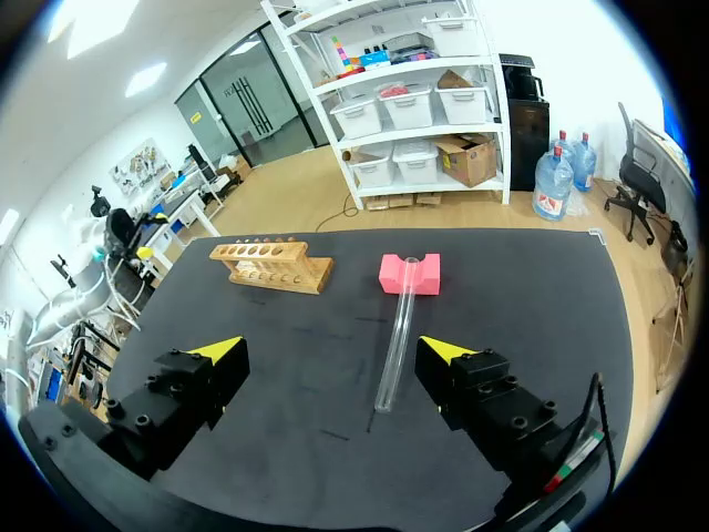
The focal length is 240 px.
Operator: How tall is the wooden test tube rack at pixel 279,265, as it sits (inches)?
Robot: 3.4
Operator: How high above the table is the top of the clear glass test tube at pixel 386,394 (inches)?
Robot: 0.9
